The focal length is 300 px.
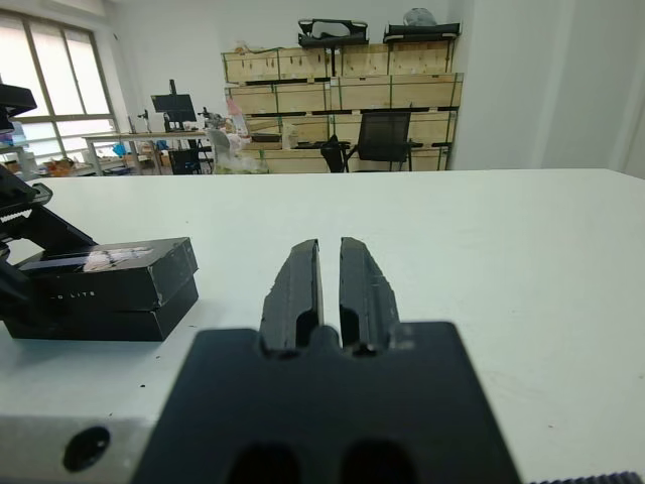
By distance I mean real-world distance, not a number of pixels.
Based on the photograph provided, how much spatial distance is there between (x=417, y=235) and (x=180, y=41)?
15.675 ft

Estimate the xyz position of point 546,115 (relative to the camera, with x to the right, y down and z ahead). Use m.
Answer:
(1.561, -1.049, 2.165)

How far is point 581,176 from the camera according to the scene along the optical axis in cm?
59.8

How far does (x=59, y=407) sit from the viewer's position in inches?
5.40

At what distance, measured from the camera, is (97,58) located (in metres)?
4.177

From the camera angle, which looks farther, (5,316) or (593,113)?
(593,113)

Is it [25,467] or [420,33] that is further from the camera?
[420,33]

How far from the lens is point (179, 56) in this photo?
3.784 metres

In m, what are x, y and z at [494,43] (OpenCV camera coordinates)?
(1.137, -1.518, 2.084)

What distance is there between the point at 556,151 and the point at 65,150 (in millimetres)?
5406

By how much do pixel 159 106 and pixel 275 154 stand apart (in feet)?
5.027

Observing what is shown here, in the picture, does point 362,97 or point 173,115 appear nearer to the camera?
point 362,97

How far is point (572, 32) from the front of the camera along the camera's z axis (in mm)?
1939

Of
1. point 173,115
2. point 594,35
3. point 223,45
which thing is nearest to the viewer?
point 594,35

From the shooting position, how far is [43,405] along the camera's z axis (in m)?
0.138

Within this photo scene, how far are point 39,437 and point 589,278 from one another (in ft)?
1.146

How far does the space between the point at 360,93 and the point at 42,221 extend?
273.1cm

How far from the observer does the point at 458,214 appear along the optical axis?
0.399m

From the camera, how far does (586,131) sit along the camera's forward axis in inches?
84.32

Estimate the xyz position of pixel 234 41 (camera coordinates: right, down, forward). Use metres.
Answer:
(-0.927, -2.036, 2.787)

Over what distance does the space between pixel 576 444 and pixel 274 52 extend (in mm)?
3295

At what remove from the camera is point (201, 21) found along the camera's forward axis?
3.583 metres

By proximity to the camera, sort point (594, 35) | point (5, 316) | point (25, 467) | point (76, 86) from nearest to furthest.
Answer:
point (25, 467) → point (5, 316) → point (594, 35) → point (76, 86)
